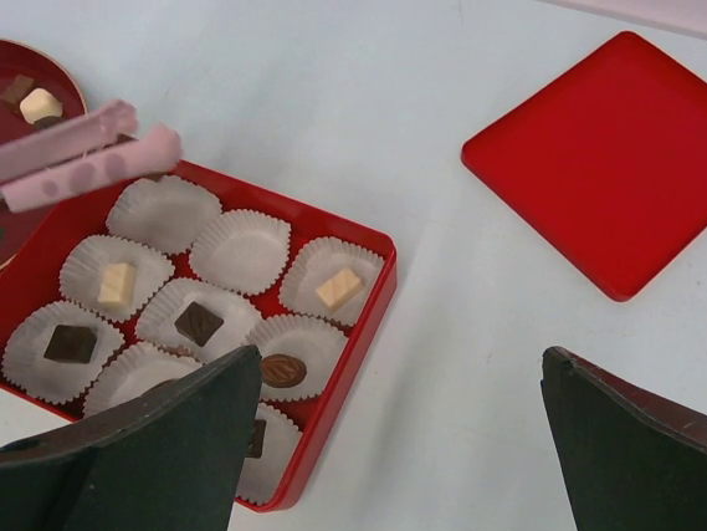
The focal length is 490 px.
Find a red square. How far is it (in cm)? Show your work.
Position in the image: (628, 154)
Edges: (555, 81), (702, 229)
Span in pixels = √((702 - 555)² + (229 - 81)²) = 209 px
Actual span ≈ 19.7 cm
Depth = focal length · actual span / span in pixels = 490 · 19.7 / 209 = 46.2 cm
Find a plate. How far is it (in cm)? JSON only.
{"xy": [56, 86], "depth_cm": 46.4}
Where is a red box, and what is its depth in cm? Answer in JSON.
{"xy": [29, 280], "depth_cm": 35.0}
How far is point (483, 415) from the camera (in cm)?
35.8
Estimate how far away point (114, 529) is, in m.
0.076
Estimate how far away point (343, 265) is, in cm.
38.6
